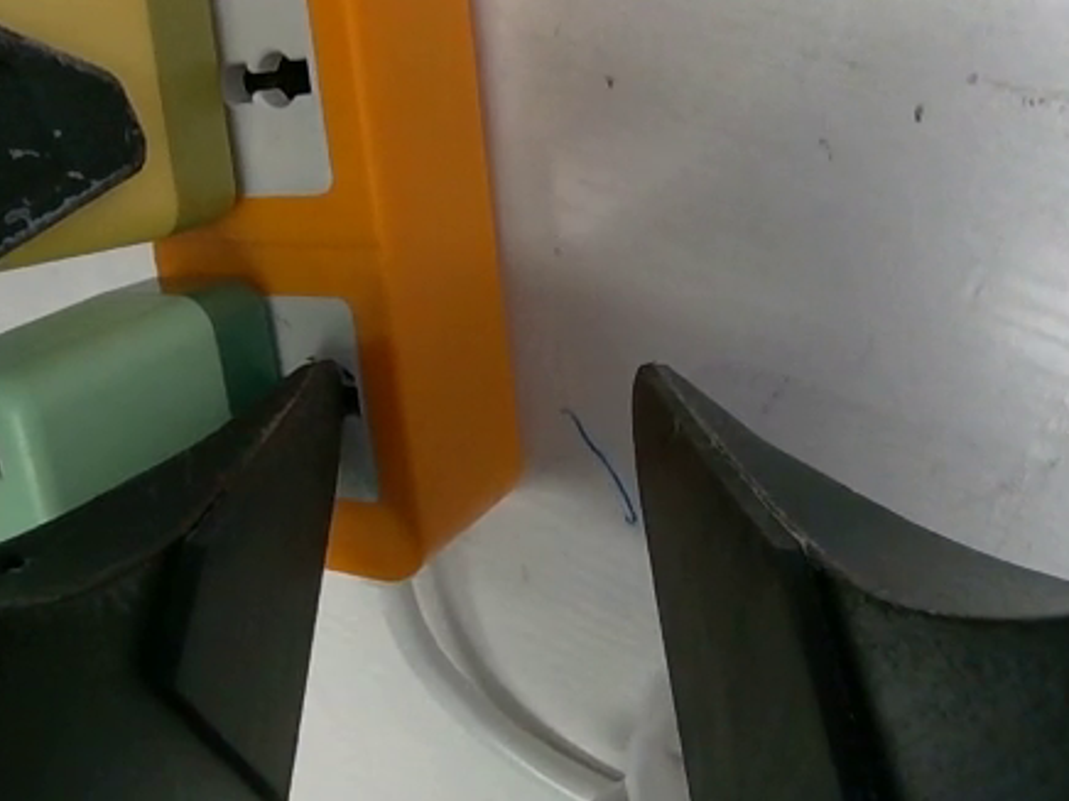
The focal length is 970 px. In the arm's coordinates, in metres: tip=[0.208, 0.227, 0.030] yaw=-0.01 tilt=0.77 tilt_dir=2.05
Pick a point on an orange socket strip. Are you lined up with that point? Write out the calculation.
Orange socket strip: at (395, 243)
Where the gripper would land if lowered straight down: (524, 361)
Error right in the picture ≈ -0.009 m
Error up in the picture ≈ 0.024 m
Picture right, in the arm's axes = (cos(yaw), sin(yaw)) = (cos(-0.01), sin(-0.01)) = (1.000, -0.010)
Picture up, in the arm's axes = (-sin(yaw), cos(yaw)) = (0.010, 1.000)
Move = error right × picture right + error up × picture up = -0.009 × (1.000, -0.010) + 0.024 × (0.010, 1.000) = (-0.009, 0.024) m
New position = tip + move = (0.208, 0.227) + (-0.009, 0.024) = (0.199, 0.251) m
Length of the move = √((-0.009)² + 0.024²) = 0.026 m
Lined up (within 0.02 m)? 0.026 ≥ 0.02, so no
